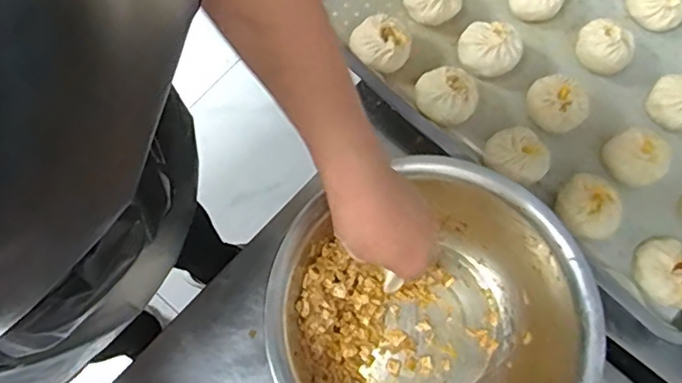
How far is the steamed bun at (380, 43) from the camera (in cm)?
63.8
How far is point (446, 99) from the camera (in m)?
0.59
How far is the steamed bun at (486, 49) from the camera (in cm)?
63.4
